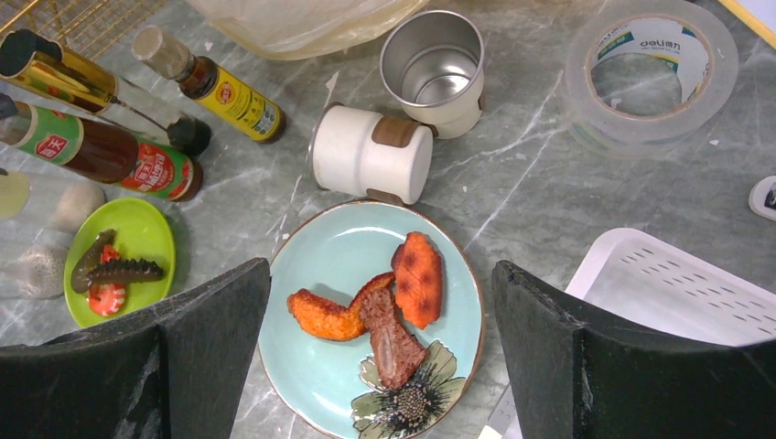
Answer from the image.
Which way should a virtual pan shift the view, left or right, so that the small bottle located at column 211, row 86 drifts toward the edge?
right
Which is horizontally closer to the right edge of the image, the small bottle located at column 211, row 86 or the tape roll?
the tape roll
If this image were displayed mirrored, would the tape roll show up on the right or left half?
left
